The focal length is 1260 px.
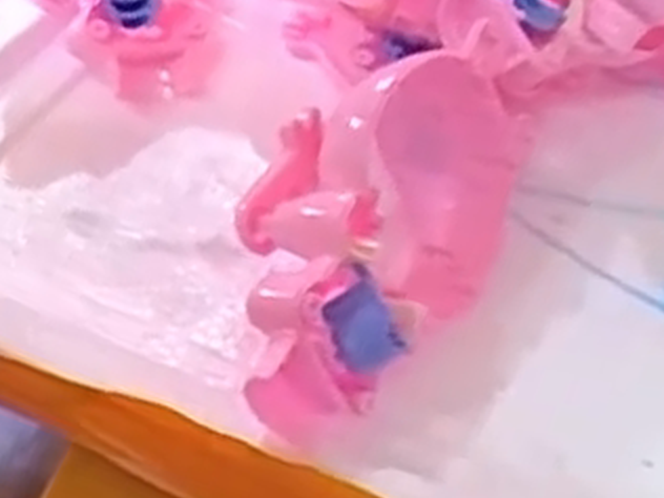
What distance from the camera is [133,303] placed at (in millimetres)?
295

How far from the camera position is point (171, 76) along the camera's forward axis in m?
0.349

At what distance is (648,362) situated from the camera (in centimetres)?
28.9

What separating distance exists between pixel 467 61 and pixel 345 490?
0.103 meters

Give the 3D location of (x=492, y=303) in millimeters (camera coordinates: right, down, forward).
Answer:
(38, 13, 295)

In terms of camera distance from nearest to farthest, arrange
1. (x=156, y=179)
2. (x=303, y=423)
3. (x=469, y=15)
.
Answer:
(x=303, y=423) → (x=469, y=15) → (x=156, y=179)

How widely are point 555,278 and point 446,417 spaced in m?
0.051

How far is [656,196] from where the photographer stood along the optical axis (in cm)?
32.3

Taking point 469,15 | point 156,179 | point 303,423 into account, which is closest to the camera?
point 303,423

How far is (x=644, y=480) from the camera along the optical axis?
26.6 centimetres

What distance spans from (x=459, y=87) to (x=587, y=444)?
0.086m

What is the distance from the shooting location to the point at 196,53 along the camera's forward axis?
1.157ft

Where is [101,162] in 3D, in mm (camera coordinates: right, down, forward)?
(-59, -22, 329)

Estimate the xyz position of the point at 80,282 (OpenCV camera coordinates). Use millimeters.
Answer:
(-59, 8, 300)

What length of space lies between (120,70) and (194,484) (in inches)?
4.99

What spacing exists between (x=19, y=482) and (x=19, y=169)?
0.345 ft

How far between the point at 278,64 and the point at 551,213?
0.302 ft

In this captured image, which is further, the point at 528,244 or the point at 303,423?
the point at 528,244

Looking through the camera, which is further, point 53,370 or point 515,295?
point 515,295

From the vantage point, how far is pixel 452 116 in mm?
293

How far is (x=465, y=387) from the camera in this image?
28.0 centimetres

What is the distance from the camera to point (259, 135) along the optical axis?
0.337 meters

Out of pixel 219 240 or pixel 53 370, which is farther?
pixel 219 240
